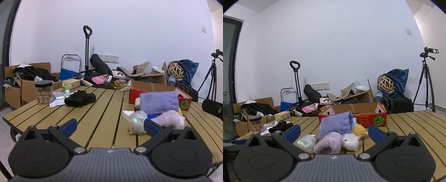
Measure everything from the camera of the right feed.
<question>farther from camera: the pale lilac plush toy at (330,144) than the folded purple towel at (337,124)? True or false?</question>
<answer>False.</answer>
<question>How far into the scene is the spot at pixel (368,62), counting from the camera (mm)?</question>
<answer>Seen from the camera, the spot at pixel (368,62) lies at a depth of 1137 mm.</answer>
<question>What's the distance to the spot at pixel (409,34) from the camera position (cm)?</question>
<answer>The z-distance from the camera to the spot at pixel (409,34) is 92.4 cm.</answer>
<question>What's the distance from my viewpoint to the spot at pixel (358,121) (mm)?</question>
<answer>The spot at pixel (358,121) is at a depth of 470 mm.</answer>
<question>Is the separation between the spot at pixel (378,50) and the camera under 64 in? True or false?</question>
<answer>True.</answer>
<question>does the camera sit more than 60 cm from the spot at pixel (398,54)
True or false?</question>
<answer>True.</answer>
